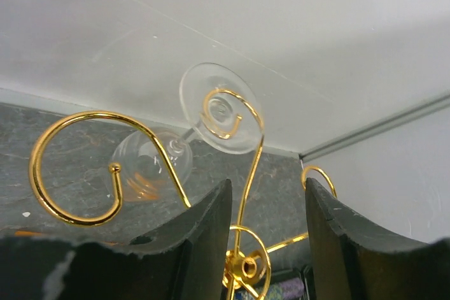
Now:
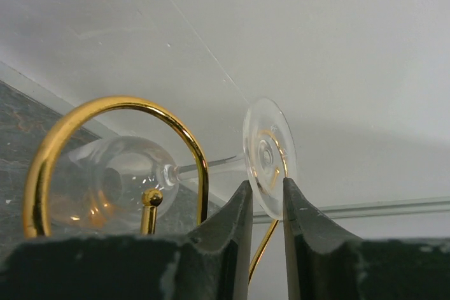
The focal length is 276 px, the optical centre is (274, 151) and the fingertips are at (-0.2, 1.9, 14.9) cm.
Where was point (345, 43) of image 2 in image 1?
out of view
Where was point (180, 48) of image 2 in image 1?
[164, 35]
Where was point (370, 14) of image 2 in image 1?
out of view
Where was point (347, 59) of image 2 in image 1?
out of view
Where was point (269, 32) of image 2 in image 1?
out of view
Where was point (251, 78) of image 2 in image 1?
[233, 34]
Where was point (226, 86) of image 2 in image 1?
[218, 50]
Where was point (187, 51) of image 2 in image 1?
[171, 35]
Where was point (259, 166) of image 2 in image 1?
[215, 122]
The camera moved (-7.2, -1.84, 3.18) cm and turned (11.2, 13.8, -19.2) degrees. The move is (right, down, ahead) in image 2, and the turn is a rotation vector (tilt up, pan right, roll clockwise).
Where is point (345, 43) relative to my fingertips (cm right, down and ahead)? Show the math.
Same point in image 1: out of view, so can't triangulate
Depth ≈ 29.8 cm
Right of the camera = (x - centre x) * depth / focal length = (345 - 274) * 29.8 / 276 = 7.7 cm
Down from the camera = (y - centre y) * depth / focal length = (43 - 151) * 29.8 / 276 = -11.7 cm
Offset = (right, down, depth) - fingertips = (7.7, -11.7, 29.8) - (-0.2, 1.9, 14.9) = (7.9, -13.6, 14.9) cm
Is that point where the fingertips would close? no
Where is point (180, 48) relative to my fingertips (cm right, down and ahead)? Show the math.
Same point in image 1: (164, 35)
Lens distortion: small
With the camera's turn undone = (164, 35) rotated by (-11.2, -13.8, 19.2) degrees = (131, 43)
Disparity in x = 131 - 180 = -49 px
Pixels from centre = 131 - 274 = -143 px
Depth = (focal length * move right - pixels from centre * move ahead) / disparity = (276 * (-7.2) - (-143) * 3.18) / (-49) = (-1987.2 - (-454.74)) / (-49) = -1532.46 / (-49) = 31.3 cm
Right of the camera = (x - centre x) * depth / focal length = (180 - 274) * 31.3 / 276 = -10.7 cm
Down from the camera = (y - centre y) * depth / focal length = (48 - 151) * 31.3 / 276 = -11.7 cm
Offset = (right, down, depth) - fingertips = (-10.7, -11.7, 31.3) - (-0.2, 1.9, 14.9) = (-10.5, -13.6, 16.4) cm
Is that point where the fingertips would close? no
